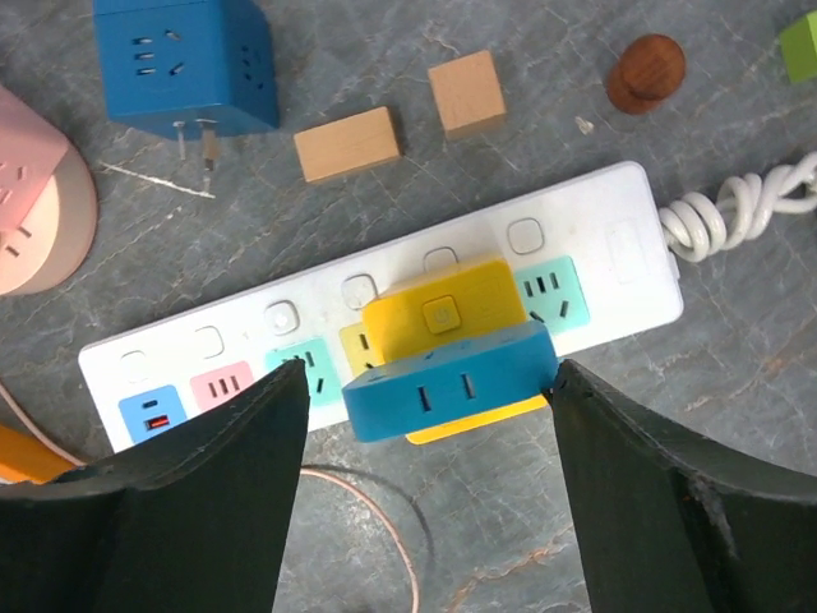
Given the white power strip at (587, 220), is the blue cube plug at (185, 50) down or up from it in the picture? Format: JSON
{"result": "up"}

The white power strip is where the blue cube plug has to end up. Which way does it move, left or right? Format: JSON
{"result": "right"}

